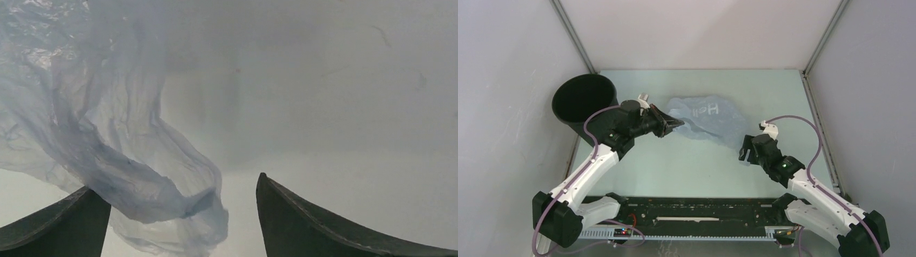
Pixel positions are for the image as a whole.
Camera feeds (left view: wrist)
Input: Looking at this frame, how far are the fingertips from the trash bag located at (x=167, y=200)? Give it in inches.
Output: ~0.4 in.
